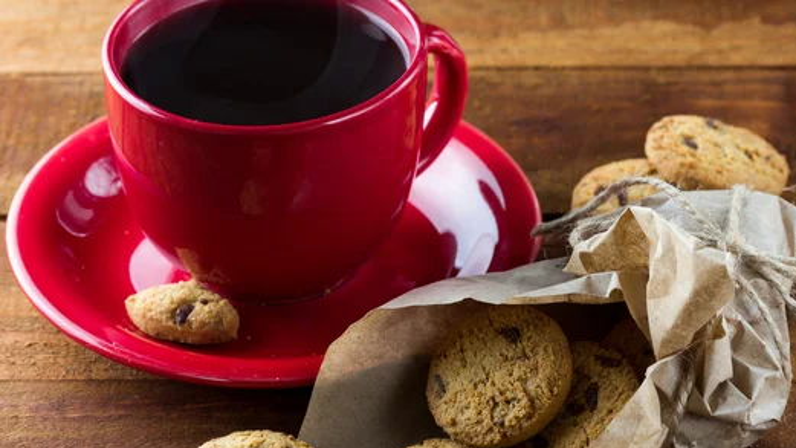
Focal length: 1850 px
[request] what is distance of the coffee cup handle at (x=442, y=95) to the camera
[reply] 56.2 cm
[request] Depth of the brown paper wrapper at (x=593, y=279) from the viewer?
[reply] 49.9 cm
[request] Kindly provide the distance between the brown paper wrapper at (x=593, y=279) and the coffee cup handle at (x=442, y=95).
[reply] 9.4 cm
